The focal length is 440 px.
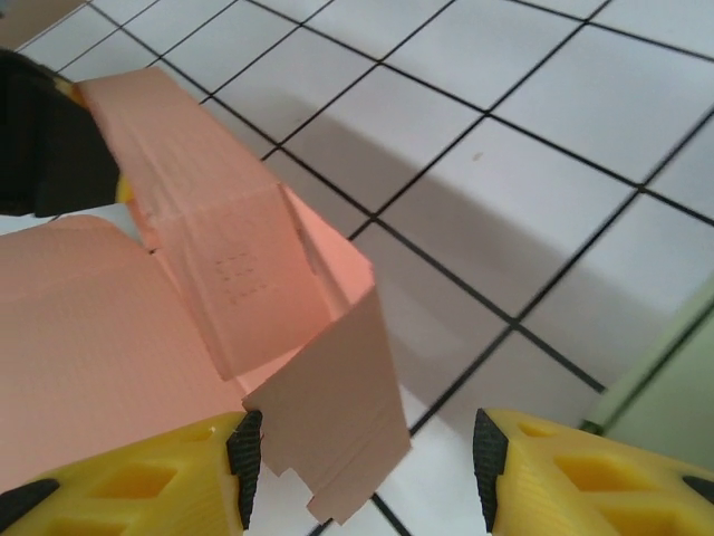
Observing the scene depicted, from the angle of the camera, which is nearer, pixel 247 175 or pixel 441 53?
pixel 247 175

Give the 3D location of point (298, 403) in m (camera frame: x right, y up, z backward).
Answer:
(-0.014, -0.031, -0.106)

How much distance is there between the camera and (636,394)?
5.76 inches

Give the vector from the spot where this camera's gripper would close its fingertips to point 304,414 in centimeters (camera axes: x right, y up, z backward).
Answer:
(-1.5, -0.1, -1.7)

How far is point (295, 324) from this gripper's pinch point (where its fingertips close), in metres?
0.05

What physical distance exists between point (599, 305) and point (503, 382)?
5.8 cm

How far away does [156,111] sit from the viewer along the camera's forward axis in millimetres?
165

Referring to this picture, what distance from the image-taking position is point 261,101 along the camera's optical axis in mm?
339

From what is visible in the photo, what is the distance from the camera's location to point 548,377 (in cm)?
19.3

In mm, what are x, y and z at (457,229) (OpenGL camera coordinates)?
(55, 24, -241)

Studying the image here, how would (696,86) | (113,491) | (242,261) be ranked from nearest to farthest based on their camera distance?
1. (113,491)
2. (242,261)
3. (696,86)

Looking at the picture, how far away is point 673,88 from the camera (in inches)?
9.82

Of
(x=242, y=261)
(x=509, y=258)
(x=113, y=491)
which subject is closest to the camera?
(x=113, y=491)

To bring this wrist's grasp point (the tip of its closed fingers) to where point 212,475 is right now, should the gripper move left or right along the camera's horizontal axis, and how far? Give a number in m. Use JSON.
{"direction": "left", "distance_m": 0.025}

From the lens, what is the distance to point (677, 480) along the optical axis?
2.43 inches

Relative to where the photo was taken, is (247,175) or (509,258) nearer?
(247,175)

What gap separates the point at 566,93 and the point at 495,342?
0.17 meters

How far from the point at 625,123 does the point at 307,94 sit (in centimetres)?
21.2

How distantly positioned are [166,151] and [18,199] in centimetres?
11.5

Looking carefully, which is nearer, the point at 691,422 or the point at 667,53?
the point at 691,422

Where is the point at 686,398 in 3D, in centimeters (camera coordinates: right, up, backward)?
(10.7, -4.1, -14.2)

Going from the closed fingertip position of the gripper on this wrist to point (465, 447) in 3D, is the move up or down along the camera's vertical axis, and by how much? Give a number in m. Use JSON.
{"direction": "down", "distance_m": 0.040}

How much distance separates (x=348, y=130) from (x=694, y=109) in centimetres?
20.0

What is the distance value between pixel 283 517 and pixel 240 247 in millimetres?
134

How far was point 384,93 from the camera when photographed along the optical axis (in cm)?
30.8

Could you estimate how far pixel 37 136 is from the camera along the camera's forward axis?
19.1 cm

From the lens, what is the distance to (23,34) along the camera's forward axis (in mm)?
510
